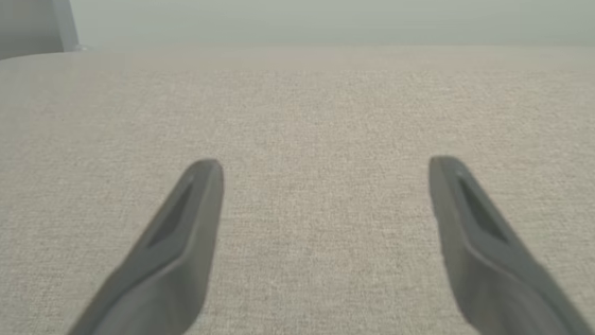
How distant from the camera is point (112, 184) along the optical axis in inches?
12.69

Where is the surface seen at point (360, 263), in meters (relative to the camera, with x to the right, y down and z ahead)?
(0.031, 0.047, 0.265)

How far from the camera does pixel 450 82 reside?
409 mm

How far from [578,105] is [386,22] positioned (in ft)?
1.338

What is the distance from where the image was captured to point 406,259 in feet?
0.870

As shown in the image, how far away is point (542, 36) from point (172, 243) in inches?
31.38

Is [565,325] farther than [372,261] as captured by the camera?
No

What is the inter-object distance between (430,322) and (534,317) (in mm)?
178

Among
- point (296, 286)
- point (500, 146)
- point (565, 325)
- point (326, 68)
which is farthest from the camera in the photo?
point (326, 68)

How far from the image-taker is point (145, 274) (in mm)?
80

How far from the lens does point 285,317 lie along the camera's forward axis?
9.61 inches

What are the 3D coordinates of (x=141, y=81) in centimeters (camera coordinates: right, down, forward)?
(-12.9, -7.2, 43.7)

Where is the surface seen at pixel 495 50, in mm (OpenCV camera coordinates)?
(182, -107, 462)

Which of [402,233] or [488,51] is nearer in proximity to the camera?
[402,233]

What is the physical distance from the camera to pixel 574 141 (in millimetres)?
333

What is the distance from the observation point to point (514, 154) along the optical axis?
326 millimetres

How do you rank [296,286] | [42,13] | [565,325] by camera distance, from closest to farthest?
[565,325]
[296,286]
[42,13]

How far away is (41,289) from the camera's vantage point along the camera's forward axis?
0.264m

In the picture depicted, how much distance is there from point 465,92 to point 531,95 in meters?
0.051

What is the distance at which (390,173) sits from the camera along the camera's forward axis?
315 millimetres

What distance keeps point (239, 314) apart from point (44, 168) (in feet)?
0.573

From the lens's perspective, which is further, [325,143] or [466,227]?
[325,143]
